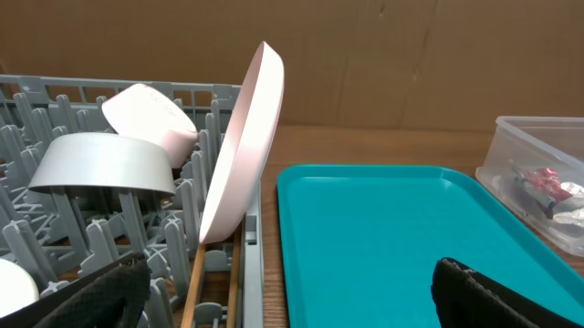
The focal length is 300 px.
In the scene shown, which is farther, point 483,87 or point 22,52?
point 483,87

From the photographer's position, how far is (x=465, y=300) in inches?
3.09

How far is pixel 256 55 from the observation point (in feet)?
0.871

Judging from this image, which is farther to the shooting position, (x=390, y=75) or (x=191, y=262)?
(x=390, y=75)

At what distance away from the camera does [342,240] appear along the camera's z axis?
340mm

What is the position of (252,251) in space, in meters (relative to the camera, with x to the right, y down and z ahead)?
(-0.025, 0.054, 0.183)

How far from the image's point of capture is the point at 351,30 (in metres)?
0.531

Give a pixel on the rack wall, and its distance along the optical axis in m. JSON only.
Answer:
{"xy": [251, 264], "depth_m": 0.175}

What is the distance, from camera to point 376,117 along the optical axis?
0.629 meters

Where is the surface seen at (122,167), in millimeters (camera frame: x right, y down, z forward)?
(-139, 2, 241)

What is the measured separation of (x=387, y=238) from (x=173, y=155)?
27.1 centimetres

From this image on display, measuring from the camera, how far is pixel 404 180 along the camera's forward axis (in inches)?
18.07

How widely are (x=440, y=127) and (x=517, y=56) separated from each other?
19.2 cm

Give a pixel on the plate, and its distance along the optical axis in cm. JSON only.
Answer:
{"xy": [243, 145], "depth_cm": 18.6}

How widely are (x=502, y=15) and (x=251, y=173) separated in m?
0.607

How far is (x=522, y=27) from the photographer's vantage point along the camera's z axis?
553 mm

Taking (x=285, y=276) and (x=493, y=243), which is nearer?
(x=285, y=276)

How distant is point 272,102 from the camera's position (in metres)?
0.193

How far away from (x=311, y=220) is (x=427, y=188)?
20.1 cm
